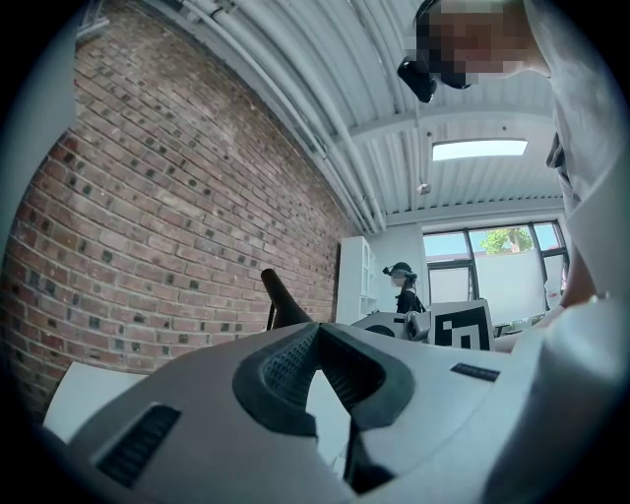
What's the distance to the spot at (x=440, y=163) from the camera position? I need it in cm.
149 cm
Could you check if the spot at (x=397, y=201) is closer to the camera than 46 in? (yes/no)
no
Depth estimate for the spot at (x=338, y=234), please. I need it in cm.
183 cm
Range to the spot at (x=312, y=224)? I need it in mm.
1346 mm
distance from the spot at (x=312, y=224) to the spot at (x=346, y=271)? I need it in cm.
63 cm
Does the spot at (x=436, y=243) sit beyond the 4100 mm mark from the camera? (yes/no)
no
